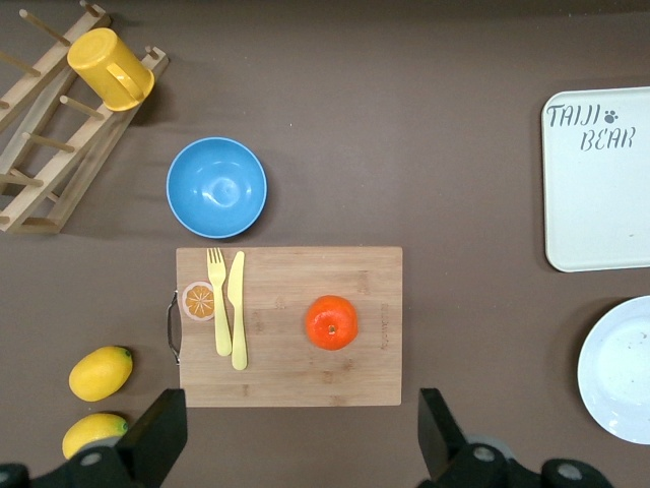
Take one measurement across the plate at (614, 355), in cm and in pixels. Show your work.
Actual size: about 18.8 cm
Edges: (613, 308), (613, 434)
Size in the image = 434 - 308 = 126 px
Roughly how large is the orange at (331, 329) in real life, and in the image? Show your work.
Actual size: about 7.4 cm
Edges: (331, 295), (331, 350)
Size in the image = 350 - 295 = 55 px
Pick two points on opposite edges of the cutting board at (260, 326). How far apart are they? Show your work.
Actual size: about 32.3 cm
Edges: (181, 326), (401, 326)
Size in the image = 401 - 181 = 220 px
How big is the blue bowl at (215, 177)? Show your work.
Actual size: about 13.6 cm
Edges: (216, 137), (216, 238)
Size in the image = 238 - 137 = 101 px
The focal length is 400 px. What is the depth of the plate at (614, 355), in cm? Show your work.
Distance = focal length * actual size / size in the image = 400 * 18.8 / 126 = 59.7 cm
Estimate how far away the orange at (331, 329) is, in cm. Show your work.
Distance = focal length * actual size / size in the image = 400 * 7.4 / 55 = 53.8 cm
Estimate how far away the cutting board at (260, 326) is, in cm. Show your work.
Distance = focal length * actual size / size in the image = 400 * 32.3 / 220 = 58.7 cm
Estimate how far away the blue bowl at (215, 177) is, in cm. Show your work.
Distance = focal length * actual size / size in the image = 400 * 13.6 / 101 = 53.9 cm
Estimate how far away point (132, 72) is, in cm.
48.2
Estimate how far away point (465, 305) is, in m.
0.591
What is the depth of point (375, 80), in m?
0.573
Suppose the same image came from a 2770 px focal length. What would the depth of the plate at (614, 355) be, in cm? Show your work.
Distance = focal length * actual size / size in the image = 2770 * 18.8 / 126 = 413.3 cm
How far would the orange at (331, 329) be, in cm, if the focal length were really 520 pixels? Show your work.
Distance = focal length * actual size / size in the image = 520 * 7.4 / 55 = 70.0 cm
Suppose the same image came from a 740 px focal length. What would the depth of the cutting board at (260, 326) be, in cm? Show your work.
Distance = focal length * actual size / size in the image = 740 * 32.3 / 220 = 108.6 cm
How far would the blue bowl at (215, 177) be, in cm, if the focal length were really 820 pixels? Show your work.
Distance = focal length * actual size / size in the image = 820 * 13.6 / 101 = 110.4 cm
